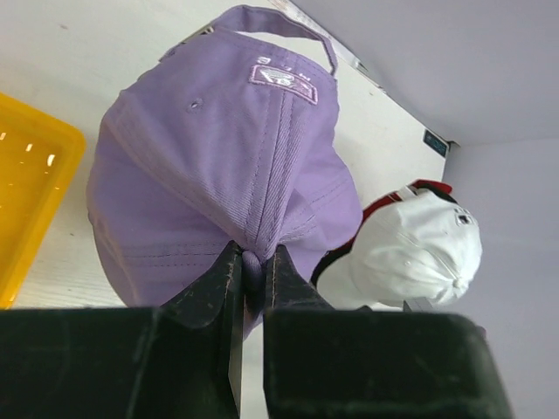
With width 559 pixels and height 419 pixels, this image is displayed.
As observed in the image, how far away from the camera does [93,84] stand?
41.8 centimetres

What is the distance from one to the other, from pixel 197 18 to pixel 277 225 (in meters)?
0.467

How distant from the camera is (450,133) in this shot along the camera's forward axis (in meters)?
0.876

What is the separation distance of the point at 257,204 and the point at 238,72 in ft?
0.248

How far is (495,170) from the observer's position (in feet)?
2.737

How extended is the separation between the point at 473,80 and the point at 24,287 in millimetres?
798

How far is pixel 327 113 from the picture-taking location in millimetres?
179

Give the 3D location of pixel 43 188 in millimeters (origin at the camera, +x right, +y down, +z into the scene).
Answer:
(-256, -27, 379)

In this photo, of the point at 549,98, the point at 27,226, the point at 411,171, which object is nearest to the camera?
the point at 27,226

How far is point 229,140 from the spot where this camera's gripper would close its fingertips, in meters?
0.051

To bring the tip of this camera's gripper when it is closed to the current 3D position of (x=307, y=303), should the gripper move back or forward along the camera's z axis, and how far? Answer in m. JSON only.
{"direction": "back", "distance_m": 0.068}

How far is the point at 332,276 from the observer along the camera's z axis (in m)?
0.556

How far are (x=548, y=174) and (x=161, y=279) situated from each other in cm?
89.2

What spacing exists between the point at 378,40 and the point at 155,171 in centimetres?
60.8

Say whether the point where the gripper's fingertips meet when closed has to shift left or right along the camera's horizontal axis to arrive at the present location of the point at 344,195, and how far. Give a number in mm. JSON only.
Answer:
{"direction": "right", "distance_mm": 44}

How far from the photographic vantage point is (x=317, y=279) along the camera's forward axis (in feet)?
1.899

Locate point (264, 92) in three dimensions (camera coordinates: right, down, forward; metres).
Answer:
(-0.004, -0.058, 0.166)

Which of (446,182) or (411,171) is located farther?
(446,182)

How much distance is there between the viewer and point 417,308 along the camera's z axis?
0.467m

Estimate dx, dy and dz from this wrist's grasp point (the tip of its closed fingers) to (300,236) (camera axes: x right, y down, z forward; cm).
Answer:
(1.8, -0.6, 0.6)

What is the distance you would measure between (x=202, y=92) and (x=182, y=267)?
8.4 centimetres

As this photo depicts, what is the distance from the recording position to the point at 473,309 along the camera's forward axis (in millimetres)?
783

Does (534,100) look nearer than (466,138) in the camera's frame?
Yes

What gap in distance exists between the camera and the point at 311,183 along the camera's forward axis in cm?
16.8

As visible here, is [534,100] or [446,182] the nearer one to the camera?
[534,100]

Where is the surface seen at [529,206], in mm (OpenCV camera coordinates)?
(572, -14, 755)

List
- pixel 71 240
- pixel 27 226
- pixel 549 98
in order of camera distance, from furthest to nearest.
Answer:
pixel 549 98, pixel 71 240, pixel 27 226
